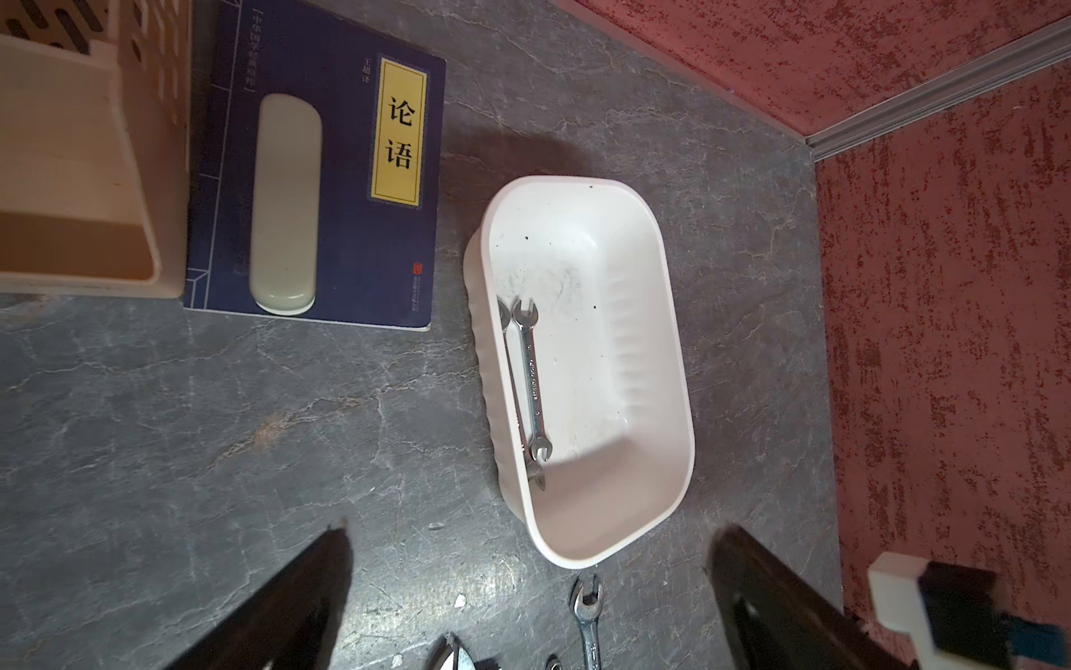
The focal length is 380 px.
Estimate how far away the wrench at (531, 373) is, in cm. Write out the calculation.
Real span ≈ 11.5 cm
Endpoints: (525, 310), (541, 459)
Span in the image = sqrt((541 - 525)^2 + (459 - 310)^2) = 150 px
Depth = focal length * real span / span in the image = 380 * 11.5 / 150 = 29.1 cm
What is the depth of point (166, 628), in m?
0.19
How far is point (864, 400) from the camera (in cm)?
60.0
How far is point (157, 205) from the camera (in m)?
0.16
